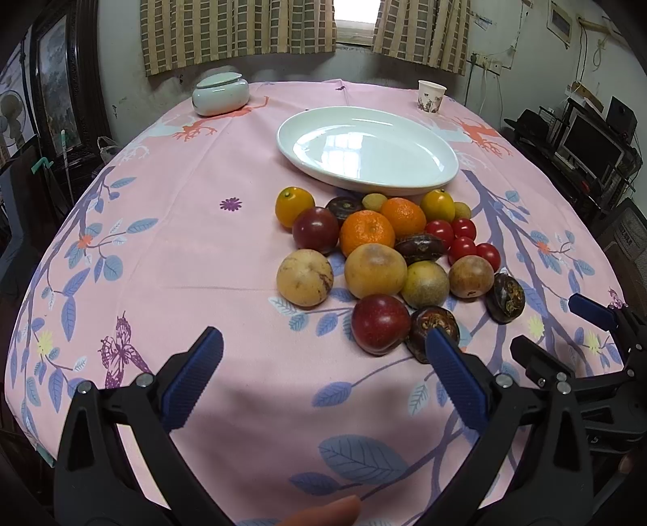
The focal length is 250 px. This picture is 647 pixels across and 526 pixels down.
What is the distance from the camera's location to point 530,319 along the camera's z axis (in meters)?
0.175

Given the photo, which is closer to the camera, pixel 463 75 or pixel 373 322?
pixel 373 322

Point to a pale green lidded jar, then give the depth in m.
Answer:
[220,94], 0.419 m

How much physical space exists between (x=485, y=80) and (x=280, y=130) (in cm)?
137.1

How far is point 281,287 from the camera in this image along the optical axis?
6.87 inches

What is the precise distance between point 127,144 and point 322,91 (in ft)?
4.229

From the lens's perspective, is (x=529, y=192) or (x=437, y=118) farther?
(x=437, y=118)

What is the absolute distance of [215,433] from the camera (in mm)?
116

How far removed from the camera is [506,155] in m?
0.391

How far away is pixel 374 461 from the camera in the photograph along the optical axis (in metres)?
0.108

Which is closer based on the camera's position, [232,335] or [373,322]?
[373,322]

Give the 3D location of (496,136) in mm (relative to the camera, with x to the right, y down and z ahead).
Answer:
(431, -298, 453)

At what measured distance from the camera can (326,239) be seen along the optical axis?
197 mm

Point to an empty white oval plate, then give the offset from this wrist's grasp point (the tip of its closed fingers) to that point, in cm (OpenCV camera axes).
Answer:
[366, 147], offset (6.5, -19.9, 21.4)

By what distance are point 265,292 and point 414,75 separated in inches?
51.12

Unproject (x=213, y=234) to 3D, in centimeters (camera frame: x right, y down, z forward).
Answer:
(-10.8, -2.3, 22.7)

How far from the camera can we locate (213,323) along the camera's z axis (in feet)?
0.554

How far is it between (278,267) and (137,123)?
1475 mm

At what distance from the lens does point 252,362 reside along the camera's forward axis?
153 mm

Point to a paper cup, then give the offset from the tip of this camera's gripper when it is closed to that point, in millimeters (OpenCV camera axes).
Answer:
(432, 96), offset (262, -422, 334)
